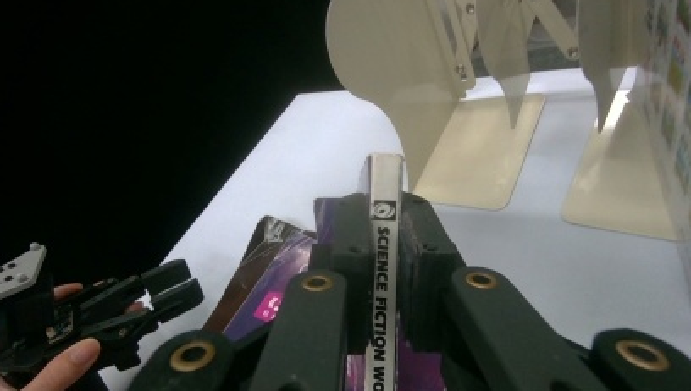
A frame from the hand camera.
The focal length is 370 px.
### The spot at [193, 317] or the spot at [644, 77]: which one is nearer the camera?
The spot at [644, 77].

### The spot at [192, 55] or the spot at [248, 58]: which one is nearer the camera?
The spot at [192, 55].

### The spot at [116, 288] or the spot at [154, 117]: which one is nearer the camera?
The spot at [116, 288].

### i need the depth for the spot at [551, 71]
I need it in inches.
13.7in.

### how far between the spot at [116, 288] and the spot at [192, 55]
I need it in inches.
39.0in.

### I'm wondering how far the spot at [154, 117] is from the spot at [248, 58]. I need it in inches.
16.6in.

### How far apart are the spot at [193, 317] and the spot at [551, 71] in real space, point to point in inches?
16.6in.

